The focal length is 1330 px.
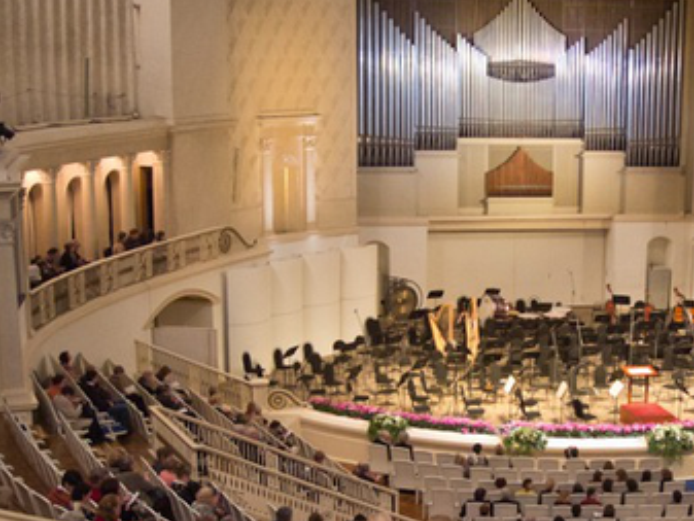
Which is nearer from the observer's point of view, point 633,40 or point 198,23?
point 198,23

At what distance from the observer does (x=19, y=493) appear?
11628mm

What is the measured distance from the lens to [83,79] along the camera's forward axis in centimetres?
2389

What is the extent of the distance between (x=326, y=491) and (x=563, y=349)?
8799 mm

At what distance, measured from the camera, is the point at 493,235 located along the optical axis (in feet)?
105

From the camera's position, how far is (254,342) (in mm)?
26563

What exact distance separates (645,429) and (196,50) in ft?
36.5

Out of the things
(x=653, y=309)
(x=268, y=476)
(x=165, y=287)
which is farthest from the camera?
(x=653, y=309)

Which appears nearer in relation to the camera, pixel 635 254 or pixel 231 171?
pixel 231 171

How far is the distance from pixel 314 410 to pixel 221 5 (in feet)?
27.8

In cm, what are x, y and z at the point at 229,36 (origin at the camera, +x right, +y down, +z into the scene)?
(-225, -440, 2680)

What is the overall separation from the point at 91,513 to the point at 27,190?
11.4 metres

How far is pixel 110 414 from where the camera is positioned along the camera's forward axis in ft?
57.9

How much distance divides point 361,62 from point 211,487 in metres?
17.9

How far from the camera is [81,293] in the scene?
813 inches

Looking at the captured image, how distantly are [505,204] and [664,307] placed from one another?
4.52m

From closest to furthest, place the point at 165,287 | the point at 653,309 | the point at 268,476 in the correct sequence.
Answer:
1. the point at 268,476
2. the point at 165,287
3. the point at 653,309

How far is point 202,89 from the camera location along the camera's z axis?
1019 inches

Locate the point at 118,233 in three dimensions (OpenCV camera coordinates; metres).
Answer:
(-4.05, -0.47, 24.78)

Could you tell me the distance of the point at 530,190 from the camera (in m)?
32.0

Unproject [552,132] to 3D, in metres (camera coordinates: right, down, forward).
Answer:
(4.97, -3.09, 31.95)

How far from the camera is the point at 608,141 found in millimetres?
32139

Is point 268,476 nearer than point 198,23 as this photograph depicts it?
Yes
